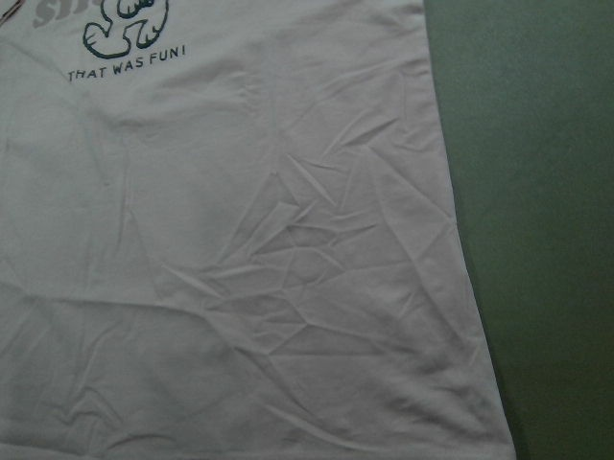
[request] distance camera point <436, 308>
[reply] Approximately 26.0 cm.
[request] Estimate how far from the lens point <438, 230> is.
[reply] Point <438, 230> sits about 27.1 cm away.
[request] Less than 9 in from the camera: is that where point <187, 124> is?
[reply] No.
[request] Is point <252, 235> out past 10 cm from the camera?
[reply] Yes.
